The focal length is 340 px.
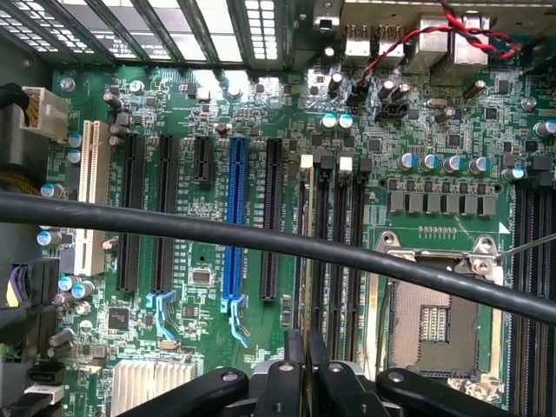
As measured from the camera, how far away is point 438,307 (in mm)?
194

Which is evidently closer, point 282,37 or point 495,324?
point 282,37

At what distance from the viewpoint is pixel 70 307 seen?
0.200 meters

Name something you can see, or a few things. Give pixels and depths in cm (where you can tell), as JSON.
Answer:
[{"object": "black cable", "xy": [261, 236]}, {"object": "ram", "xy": [306, 217], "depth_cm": 19.8}]

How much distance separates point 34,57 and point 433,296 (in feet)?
0.877

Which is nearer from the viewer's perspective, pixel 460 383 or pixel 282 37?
pixel 282 37

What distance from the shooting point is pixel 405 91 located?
18.8cm

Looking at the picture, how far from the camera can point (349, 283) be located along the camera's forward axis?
19.6 cm

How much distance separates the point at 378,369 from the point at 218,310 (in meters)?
0.097

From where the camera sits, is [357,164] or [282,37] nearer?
[282,37]

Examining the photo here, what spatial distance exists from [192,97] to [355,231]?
4.89 inches

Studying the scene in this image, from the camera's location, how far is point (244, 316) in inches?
7.80

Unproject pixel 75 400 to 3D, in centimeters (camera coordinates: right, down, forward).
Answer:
(-11.9, 11.0, 19.8)

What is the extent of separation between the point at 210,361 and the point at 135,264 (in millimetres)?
72

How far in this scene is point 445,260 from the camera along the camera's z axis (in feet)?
0.638

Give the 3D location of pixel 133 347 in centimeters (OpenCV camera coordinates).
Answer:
(-8.4, 7.9, 19.9)

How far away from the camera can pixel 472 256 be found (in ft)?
0.632

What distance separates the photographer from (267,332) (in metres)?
0.198
